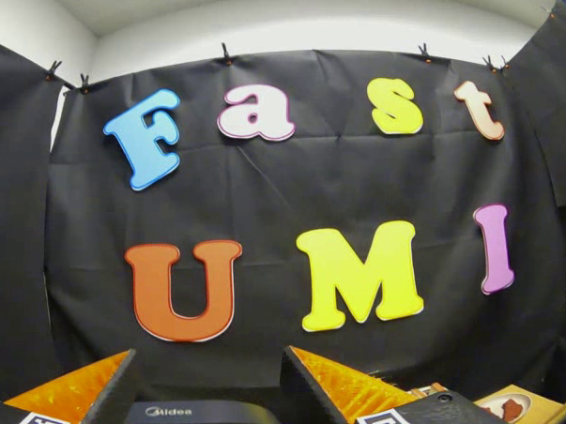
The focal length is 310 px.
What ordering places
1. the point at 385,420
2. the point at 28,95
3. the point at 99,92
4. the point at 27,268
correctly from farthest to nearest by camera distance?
the point at 99,92, the point at 28,95, the point at 27,268, the point at 385,420

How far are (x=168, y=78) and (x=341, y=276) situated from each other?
0.916 m

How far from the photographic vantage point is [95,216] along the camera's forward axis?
29.06 inches

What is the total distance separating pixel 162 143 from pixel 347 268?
0.668 m

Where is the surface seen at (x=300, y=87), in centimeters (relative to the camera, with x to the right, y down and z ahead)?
(7.6, -45.7, 90.1)

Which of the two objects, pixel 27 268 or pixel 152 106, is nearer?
pixel 27 268

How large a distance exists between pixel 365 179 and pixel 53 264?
0.941m

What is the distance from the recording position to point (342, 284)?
2.426ft

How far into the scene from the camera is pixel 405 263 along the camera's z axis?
0.763 meters

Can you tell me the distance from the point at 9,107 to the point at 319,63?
3.422ft

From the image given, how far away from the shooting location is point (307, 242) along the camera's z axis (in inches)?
30.27

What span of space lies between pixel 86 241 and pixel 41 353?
1.328 feet

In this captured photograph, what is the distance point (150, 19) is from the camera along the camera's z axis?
1.405 metres

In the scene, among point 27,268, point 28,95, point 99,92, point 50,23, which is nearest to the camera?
point 27,268

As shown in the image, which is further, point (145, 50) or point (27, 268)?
point (145, 50)

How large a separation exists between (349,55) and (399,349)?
1.079 m

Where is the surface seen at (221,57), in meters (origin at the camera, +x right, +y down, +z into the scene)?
(-0.187, -0.635, 0.929)

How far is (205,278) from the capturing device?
0.717 m

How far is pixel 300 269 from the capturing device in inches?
29.37

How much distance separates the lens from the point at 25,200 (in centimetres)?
61.3

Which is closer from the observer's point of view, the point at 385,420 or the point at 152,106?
the point at 385,420

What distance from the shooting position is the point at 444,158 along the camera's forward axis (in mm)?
854

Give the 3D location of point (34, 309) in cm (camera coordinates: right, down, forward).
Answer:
(-65.4, 30.2, 55.4)
